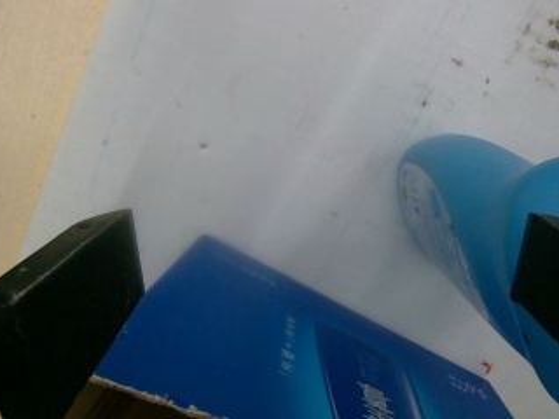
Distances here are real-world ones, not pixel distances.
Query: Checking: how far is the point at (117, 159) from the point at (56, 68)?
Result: 8.1cm
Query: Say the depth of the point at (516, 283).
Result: 9.1cm
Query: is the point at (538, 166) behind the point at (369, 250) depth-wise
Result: no
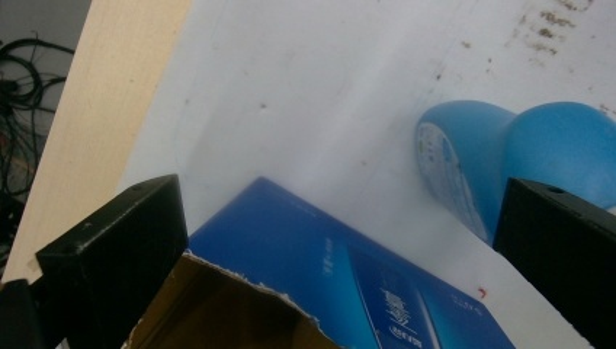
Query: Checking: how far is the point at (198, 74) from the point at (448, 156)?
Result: 21.4cm
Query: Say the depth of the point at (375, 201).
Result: 28.8cm
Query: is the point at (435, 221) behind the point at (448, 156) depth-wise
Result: yes
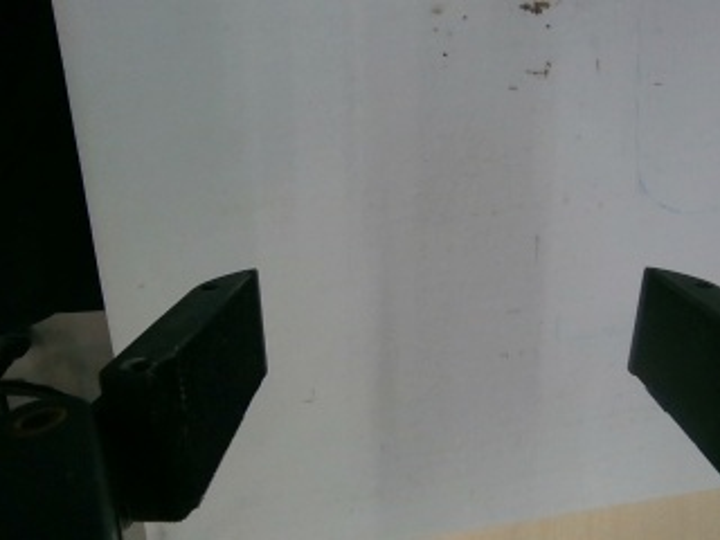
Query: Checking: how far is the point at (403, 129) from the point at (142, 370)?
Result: 21.7cm
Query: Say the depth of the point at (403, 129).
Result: 26.0cm
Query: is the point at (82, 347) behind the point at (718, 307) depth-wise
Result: yes
